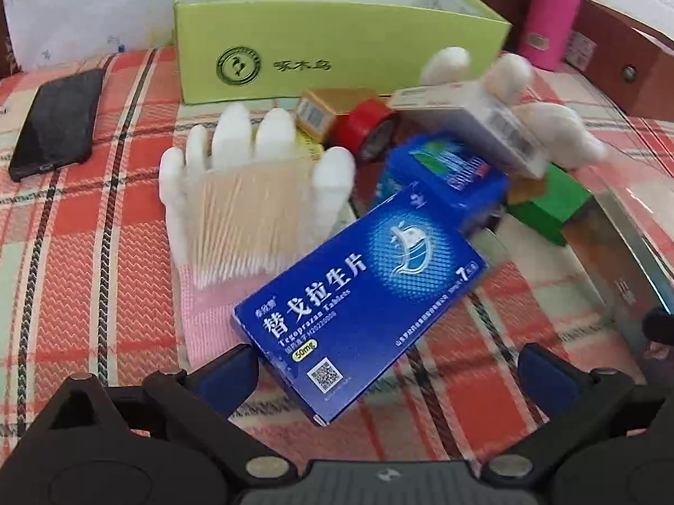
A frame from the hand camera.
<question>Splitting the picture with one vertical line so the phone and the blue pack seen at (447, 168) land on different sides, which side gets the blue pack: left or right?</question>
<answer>right</answer>
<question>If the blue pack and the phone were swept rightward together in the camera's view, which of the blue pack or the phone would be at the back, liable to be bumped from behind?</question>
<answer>the phone</answer>
